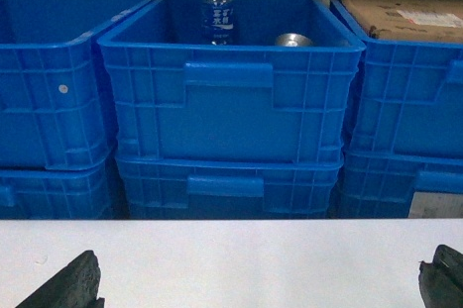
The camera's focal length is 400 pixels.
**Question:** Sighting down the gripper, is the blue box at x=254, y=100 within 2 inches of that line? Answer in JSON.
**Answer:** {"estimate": false}

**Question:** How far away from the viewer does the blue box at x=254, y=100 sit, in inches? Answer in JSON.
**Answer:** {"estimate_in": 19.1}

